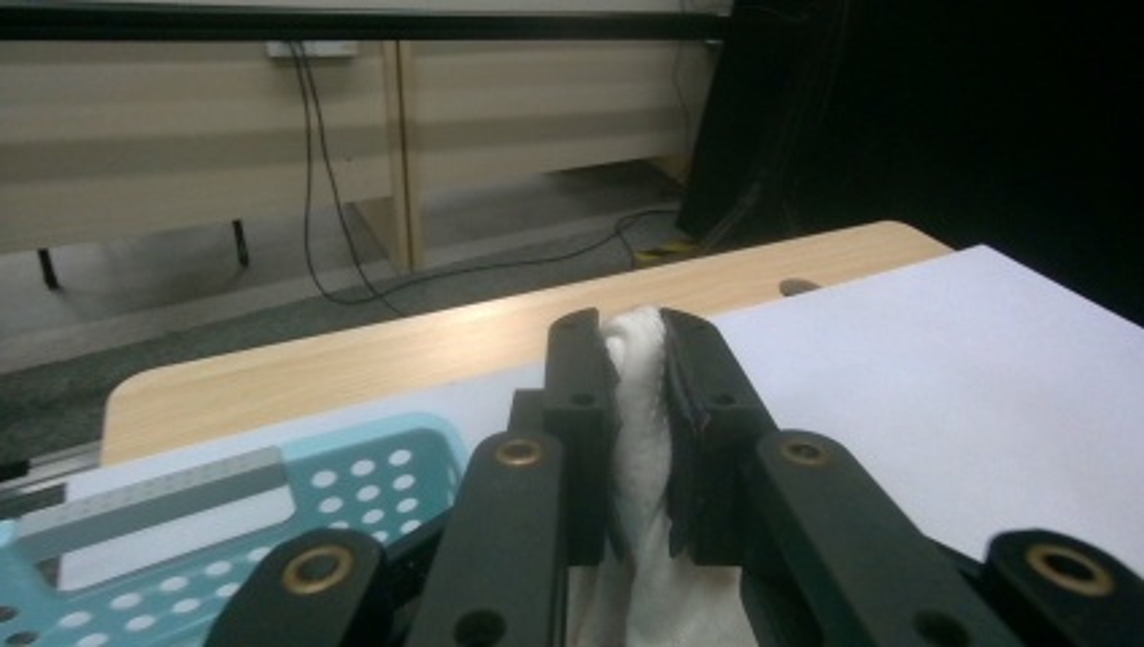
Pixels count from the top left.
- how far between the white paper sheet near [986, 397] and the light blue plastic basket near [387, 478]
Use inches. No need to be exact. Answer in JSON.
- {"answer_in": 17}
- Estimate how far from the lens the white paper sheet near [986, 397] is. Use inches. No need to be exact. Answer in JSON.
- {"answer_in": 17}
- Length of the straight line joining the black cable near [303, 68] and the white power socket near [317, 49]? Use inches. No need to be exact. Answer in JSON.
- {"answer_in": 2}
